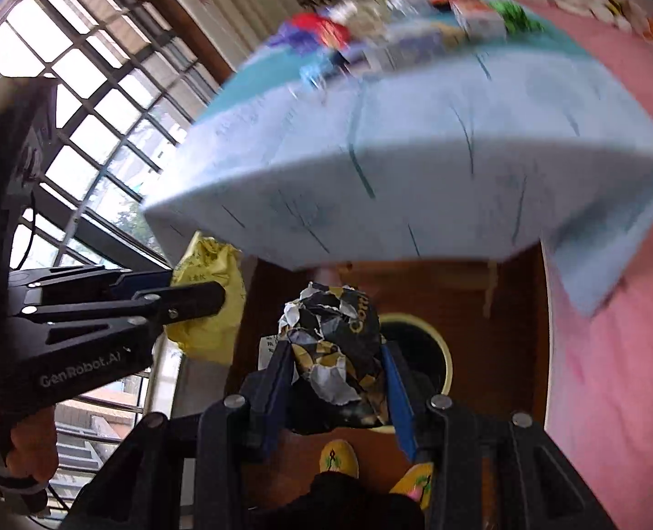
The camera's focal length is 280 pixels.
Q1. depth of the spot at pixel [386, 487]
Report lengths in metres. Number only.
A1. 0.576

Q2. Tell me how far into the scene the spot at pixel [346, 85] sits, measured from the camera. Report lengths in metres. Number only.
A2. 0.256

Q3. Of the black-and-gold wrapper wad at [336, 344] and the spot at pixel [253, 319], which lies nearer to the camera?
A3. black-and-gold wrapper wad at [336, 344]

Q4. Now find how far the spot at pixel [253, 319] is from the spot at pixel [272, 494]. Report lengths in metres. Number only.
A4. 0.646

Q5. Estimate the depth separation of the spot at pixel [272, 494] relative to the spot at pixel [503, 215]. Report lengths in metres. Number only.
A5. 0.481

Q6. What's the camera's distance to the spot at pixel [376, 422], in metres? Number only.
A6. 0.100

